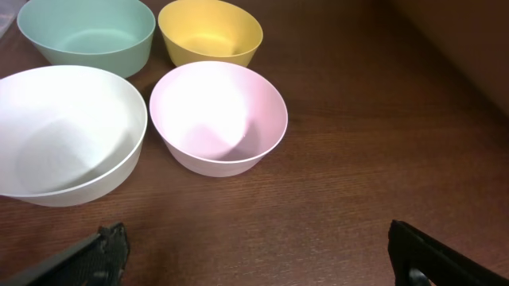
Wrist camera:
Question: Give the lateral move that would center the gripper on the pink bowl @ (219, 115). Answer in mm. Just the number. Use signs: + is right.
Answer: -37

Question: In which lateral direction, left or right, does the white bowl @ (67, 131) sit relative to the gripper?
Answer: left

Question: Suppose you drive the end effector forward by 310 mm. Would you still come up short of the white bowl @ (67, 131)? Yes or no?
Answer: no

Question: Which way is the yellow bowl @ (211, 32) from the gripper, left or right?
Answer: left

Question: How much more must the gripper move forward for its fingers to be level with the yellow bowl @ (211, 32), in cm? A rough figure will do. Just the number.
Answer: 31

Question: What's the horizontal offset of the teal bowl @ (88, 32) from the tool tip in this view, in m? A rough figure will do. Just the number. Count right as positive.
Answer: -0.20

